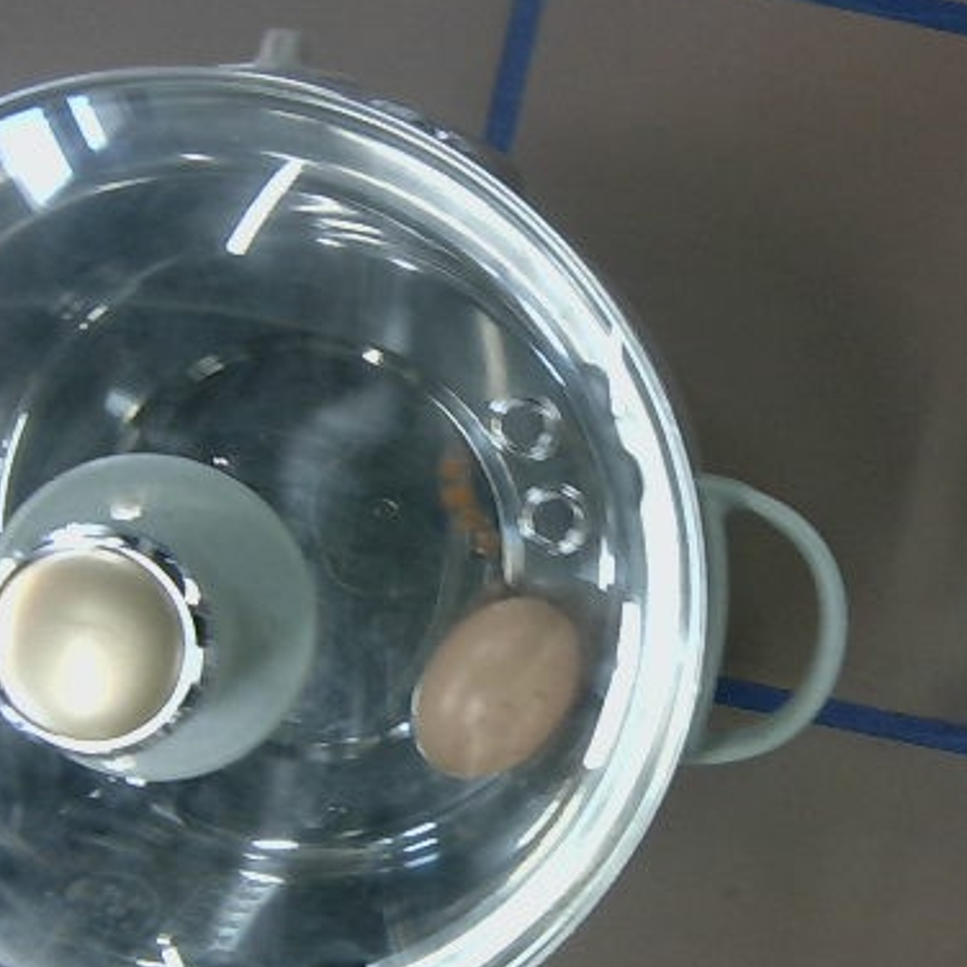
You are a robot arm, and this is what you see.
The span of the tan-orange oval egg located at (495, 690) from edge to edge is 5.6 cm.
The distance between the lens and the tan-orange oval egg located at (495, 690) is 32.0 cm.
